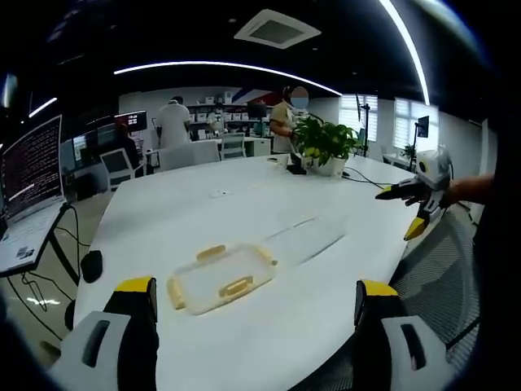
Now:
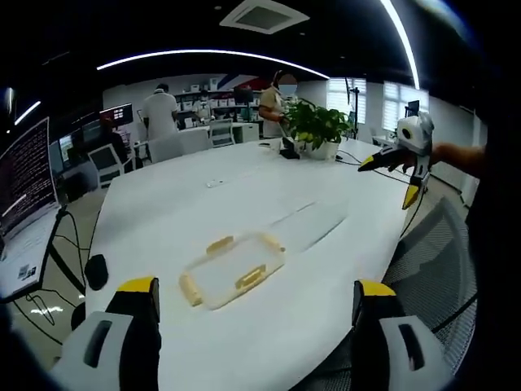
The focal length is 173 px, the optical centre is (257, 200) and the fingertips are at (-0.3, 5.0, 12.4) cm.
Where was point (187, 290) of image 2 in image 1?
[173, 293]
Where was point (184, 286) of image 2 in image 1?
[170, 289]
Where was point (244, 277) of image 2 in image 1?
[229, 286]
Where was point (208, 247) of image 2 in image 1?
[199, 253]
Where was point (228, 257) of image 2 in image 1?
[219, 265]
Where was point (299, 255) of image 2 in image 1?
[292, 269]
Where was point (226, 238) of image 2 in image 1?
[218, 246]
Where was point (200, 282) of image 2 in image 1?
[186, 286]
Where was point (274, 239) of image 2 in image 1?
[267, 253]
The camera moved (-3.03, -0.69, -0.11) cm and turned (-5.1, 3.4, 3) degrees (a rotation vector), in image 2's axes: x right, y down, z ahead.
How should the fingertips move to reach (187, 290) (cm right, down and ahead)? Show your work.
Same point in image 1: (173, 293)
Lens distortion: too large to triangulate
Depth ~ 24.1 cm
Right of the camera ~ -11.5 cm
Down from the camera ~ 14.8 cm
Offset = (right, down, depth) - fingertips = (-11.5, 14.8, 24.1) - (-0.3, 5.0, 12.4) = (-11.2, 9.8, 11.7) cm
Would the fingertips close on that exact spot? no
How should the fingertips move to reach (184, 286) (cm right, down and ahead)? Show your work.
Same point in image 1: (170, 289)
Lens distortion: too large to triangulate
Depth ~ 24.9 cm
Right of the camera ~ -12.4 cm
Down from the camera ~ 14.5 cm
Offset = (right, down, depth) - fingertips = (-12.4, 14.5, 24.9) - (-0.3, 5.0, 12.4) = (-12.1, 9.5, 12.5) cm
Would the fingertips close on that exact spot? no
